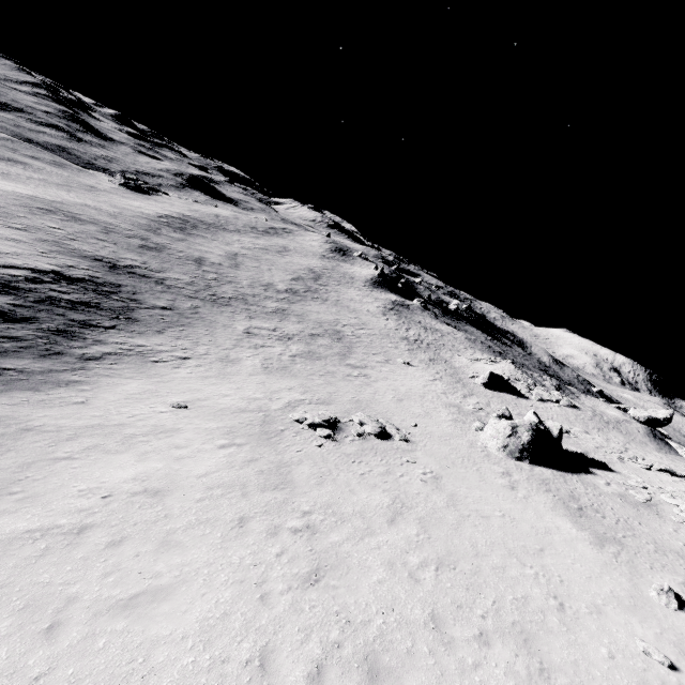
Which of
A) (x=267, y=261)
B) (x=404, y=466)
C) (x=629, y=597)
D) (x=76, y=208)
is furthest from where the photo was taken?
(x=267, y=261)

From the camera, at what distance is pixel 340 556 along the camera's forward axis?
10133mm

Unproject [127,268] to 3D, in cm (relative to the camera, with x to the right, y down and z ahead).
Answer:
(-2379, -825, 3797)

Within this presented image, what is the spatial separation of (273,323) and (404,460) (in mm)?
29563

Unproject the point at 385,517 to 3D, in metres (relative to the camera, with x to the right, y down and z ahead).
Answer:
(1.57, 6.33, 12.38)

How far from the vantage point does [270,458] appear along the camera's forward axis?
49.3 feet

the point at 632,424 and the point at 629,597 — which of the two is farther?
the point at 632,424

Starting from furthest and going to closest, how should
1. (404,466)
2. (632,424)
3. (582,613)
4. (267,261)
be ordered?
(267,261) > (632,424) > (404,466) > (582,613)

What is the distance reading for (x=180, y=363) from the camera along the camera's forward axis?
2431 centimetres

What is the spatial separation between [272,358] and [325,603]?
24604mm

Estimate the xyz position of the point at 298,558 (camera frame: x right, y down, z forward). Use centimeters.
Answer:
(-127, 616, 978)

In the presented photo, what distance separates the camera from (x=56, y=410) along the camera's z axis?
14.7m

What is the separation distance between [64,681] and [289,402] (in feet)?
53.8

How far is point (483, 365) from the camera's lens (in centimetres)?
5088

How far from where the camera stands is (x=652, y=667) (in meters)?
8.27

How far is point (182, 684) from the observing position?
6336mm

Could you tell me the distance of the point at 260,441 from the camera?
645 inches

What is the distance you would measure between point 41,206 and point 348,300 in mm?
48241

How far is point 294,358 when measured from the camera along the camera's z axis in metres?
33.8

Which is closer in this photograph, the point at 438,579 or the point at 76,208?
the point at 438,579

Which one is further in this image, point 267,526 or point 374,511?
point 374,511

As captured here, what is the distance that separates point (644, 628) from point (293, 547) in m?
9.92

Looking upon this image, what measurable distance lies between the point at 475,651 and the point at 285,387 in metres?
18.9
